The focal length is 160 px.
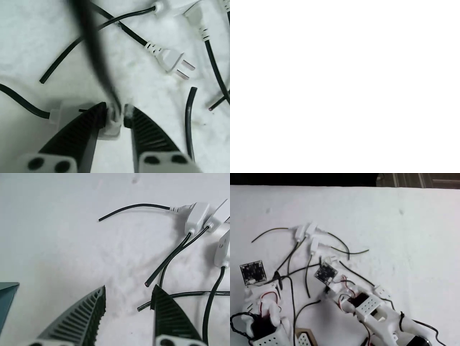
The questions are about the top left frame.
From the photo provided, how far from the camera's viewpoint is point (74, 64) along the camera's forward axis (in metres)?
0.146

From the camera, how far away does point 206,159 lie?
0.497ft

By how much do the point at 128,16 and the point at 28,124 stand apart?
0.431ft

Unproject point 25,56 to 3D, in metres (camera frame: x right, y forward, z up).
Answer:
(-0.080, 0.141, 0.026)

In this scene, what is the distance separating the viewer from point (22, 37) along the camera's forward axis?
143 mm

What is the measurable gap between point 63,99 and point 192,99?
119 millimetres

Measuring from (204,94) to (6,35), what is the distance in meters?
0.191

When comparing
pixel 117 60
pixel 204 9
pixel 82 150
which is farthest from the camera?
pixel 204 9

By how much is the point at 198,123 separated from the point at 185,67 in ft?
0.182

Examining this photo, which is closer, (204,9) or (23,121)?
(23,121)

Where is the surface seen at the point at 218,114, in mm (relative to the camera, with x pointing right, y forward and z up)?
(99, 161, -28)

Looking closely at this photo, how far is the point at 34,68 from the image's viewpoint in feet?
0.460

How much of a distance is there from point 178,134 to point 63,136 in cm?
10.5

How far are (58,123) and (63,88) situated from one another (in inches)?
1.14

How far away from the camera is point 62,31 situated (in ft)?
0.490

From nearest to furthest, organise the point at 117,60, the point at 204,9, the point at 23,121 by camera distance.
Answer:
the point at 23,121 < the point at 117,60 < the point at 204,9

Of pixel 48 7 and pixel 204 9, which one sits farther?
pixel 204 9

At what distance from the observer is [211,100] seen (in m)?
0.162

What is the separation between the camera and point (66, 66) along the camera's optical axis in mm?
145

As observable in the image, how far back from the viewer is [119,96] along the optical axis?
148mm

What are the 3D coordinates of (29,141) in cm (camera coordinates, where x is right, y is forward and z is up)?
(-7.2, 13.0, -4.4)

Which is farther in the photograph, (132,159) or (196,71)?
(196,71)

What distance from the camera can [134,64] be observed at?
15.6 centimetres
